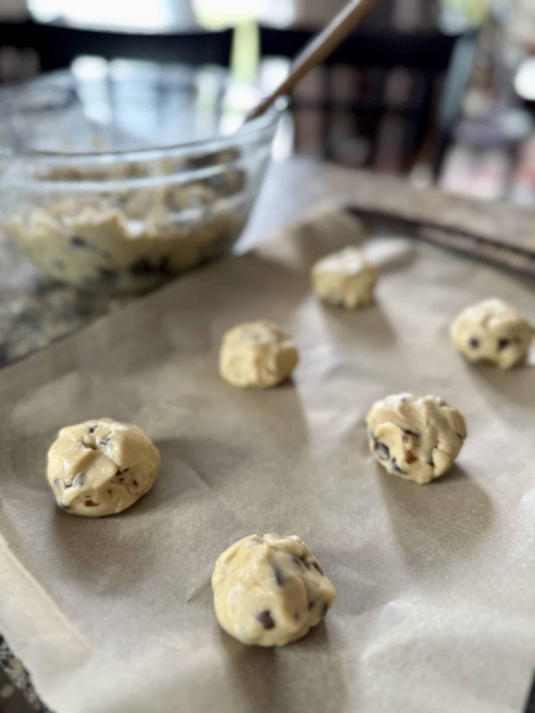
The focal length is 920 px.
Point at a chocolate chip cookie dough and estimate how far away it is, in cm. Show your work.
Location: (120, 242)
Opposite edges: (17, 242), (231, 240)
Span in pixels = sqrt((231 - 17)^2 + (242 - 240)^2) = 214 px
Physical span: about 18.0 cm
Depth = focal length * physical span / span in pixels = 920 * 18.0 / 214 = 77.4 cm
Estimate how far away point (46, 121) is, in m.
0.91
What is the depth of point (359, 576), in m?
0.62
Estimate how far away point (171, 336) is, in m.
0.77
